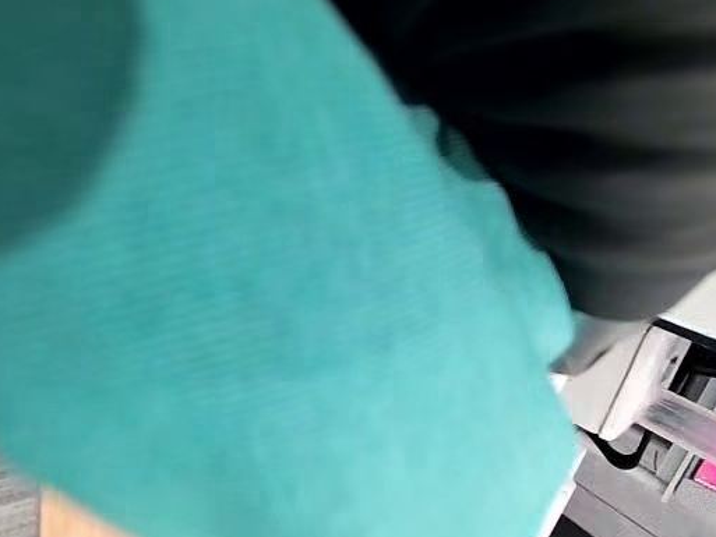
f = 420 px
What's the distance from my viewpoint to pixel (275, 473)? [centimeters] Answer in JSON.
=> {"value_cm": 6.3}
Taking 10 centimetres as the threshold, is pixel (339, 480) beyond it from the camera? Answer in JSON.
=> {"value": false}
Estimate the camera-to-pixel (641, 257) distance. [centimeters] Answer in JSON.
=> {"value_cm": 7.2}
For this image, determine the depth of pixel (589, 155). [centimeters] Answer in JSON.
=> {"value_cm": 6.2}
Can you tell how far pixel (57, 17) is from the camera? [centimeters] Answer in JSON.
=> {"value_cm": 5.7}
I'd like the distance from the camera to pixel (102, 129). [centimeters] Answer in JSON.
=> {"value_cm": 5.7}
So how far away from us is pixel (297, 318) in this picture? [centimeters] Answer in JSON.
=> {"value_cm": 6.3}
